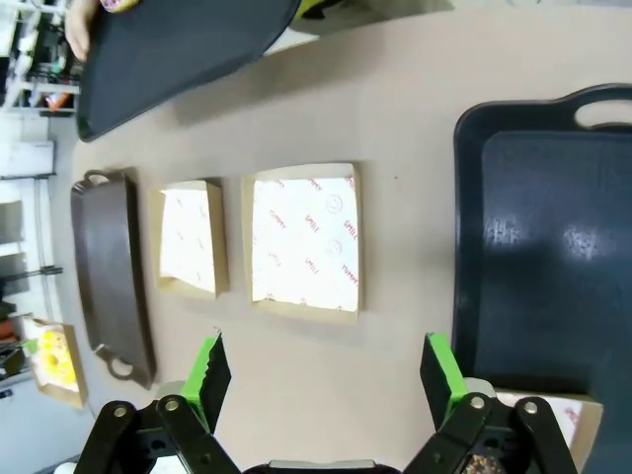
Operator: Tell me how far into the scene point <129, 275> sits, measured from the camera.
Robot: 56.8 cm, roughly.
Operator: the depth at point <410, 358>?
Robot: Looks like 32.3 cm.
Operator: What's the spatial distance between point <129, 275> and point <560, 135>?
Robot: It's about 63.6 cm.
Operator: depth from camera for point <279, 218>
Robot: Maybe 38.2 cm.
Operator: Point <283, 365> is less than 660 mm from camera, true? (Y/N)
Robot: Y
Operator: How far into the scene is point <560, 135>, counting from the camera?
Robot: Looks like 22.9 cm.
